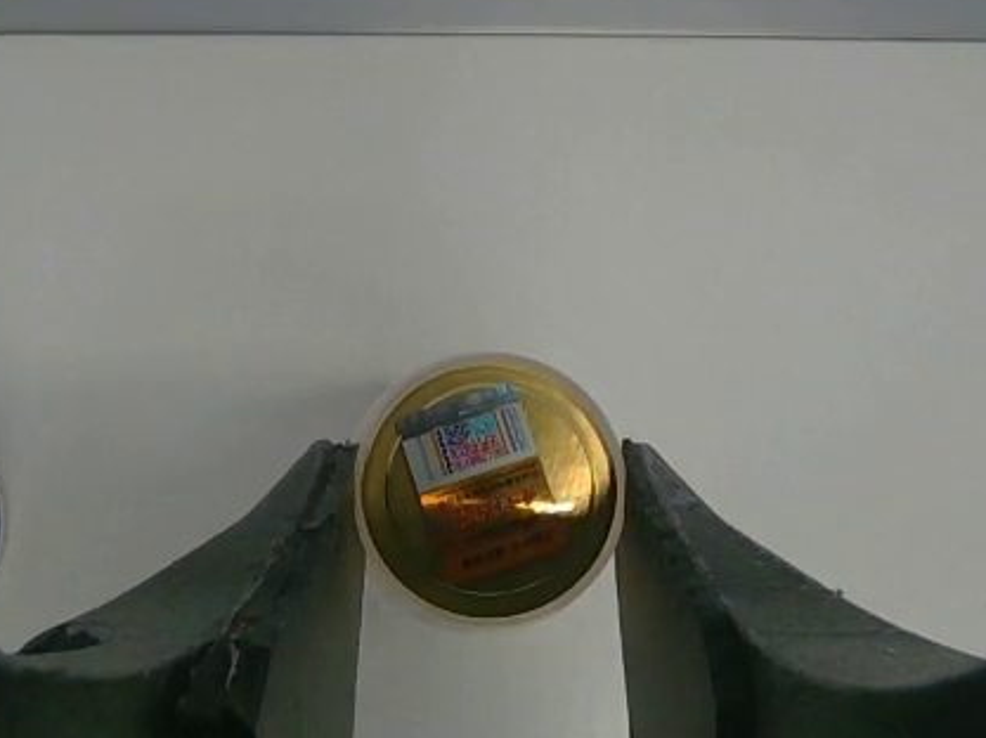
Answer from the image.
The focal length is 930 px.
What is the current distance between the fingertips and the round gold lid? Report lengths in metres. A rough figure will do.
0.02 m.
